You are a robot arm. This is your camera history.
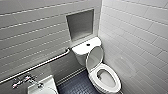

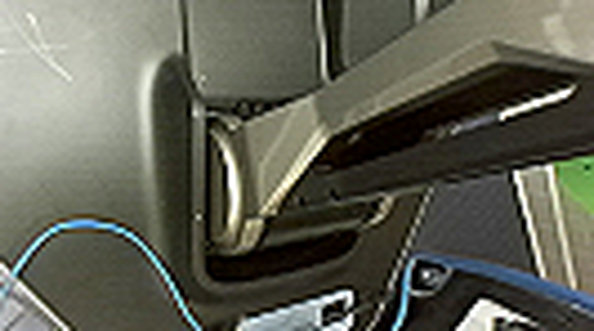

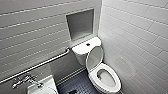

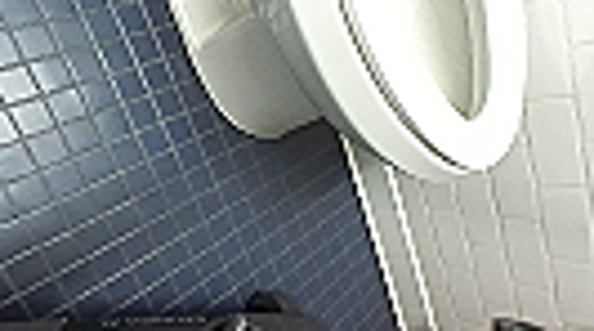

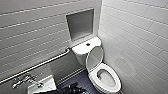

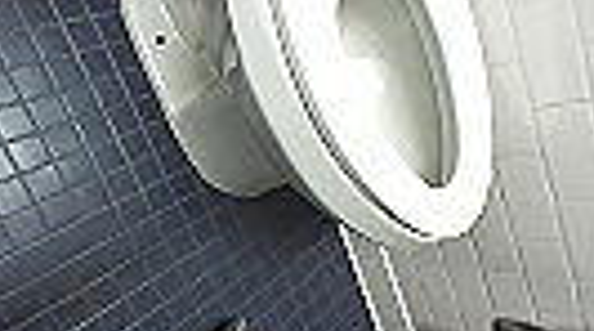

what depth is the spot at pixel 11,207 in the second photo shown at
295 mm
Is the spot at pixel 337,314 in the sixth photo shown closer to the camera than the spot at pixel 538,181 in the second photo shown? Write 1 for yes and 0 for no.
1
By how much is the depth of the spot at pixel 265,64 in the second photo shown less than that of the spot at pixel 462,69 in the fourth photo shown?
186 mm
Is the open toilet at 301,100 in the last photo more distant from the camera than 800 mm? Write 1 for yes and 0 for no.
0
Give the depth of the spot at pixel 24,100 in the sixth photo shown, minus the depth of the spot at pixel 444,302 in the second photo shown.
-308 mm
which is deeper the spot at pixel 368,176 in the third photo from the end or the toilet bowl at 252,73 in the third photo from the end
The spot at pixel 368,176 in the third photo from the end
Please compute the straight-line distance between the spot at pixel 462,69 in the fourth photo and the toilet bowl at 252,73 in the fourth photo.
345 mm
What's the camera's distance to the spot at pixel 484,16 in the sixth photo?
613 mm
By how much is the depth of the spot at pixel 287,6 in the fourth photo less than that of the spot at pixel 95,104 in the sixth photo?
258 mm
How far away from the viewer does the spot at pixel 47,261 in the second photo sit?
312 mm
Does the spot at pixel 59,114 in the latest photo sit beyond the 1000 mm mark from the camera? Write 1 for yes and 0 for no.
0
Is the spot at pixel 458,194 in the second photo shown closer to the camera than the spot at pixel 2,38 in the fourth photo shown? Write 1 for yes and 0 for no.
0
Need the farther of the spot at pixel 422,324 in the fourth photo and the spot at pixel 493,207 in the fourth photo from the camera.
The spot at pixel 422,324 in the fourth photo
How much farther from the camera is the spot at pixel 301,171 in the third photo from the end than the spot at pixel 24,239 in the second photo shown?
638 mm
